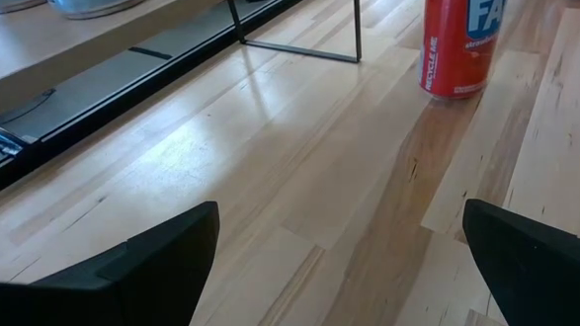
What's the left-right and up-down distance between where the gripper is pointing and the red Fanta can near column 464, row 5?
I'd say 11 centimetres right and 9 centimetres up.

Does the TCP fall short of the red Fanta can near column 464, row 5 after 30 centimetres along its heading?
nope

